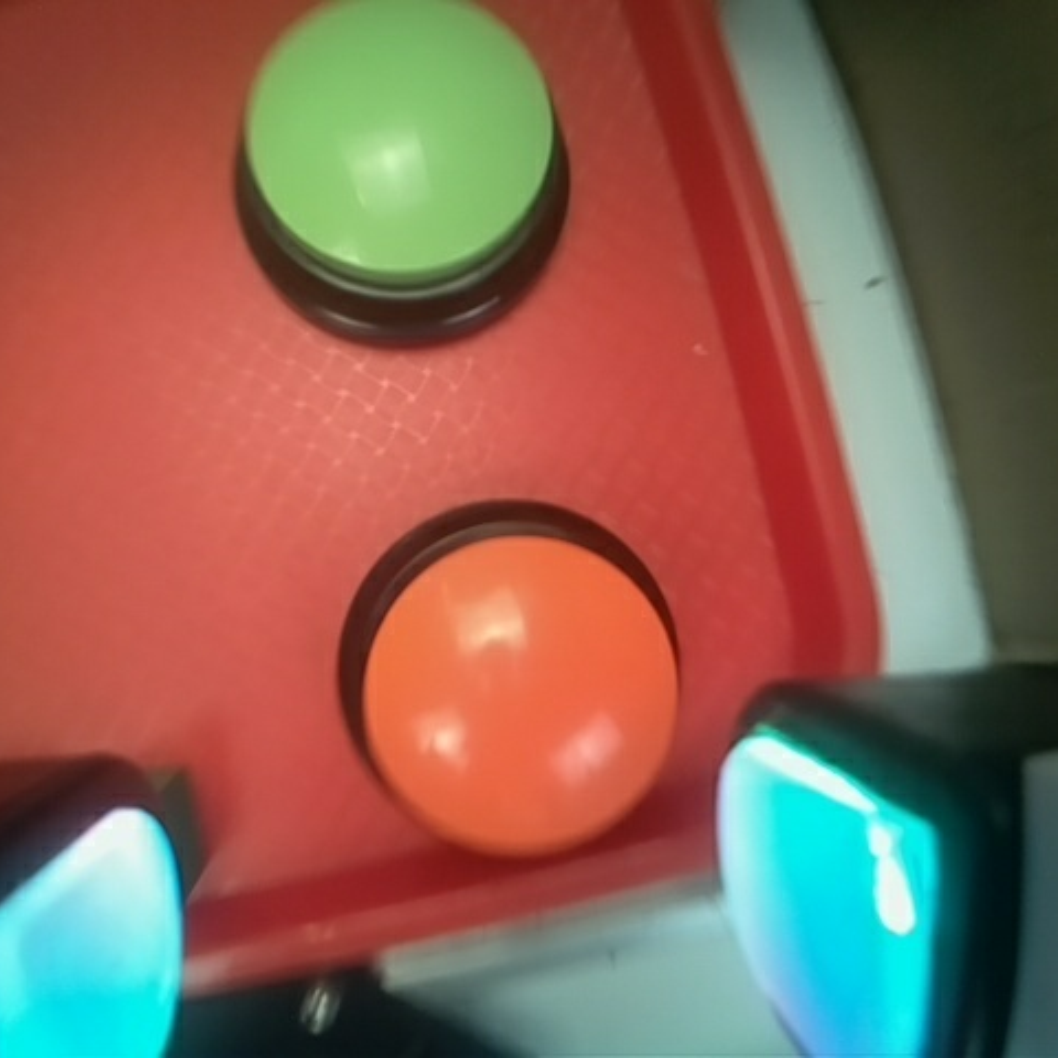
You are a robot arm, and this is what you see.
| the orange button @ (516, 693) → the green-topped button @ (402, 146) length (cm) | 13 |
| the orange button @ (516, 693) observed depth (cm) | 16 |
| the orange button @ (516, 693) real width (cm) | 7 |
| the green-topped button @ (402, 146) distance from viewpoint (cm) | 16 |
